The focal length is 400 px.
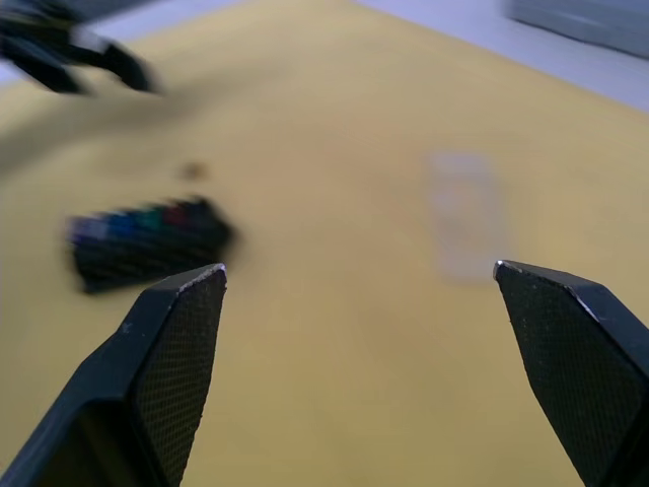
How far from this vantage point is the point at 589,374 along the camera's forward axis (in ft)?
0.217

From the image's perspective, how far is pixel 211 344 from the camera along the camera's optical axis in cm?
9.1

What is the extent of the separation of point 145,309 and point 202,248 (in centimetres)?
17.1

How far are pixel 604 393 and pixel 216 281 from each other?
3.18 inches

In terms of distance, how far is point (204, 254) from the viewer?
236mm

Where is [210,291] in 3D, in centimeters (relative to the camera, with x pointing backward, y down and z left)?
(-9.2, 1.2, 2.7)

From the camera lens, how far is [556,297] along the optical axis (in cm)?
7.6

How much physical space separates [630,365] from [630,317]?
0.038ft

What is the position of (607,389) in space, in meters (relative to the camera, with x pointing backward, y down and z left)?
(-0.062, 0.023, -0.045)

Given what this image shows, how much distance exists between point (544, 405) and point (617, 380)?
24 millimetres

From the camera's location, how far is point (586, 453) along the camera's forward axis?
0.220 feet

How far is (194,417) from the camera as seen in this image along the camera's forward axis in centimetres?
7.6

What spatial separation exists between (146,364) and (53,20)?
0.372 metres

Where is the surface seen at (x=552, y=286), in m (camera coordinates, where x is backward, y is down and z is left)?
(-0.077, 0.009, -0.044)

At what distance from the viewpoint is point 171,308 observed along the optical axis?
0.226 ft

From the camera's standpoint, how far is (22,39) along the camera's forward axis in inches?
11.94

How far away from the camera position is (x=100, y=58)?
33.6 centimetres

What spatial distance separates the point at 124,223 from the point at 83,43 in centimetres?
20.0
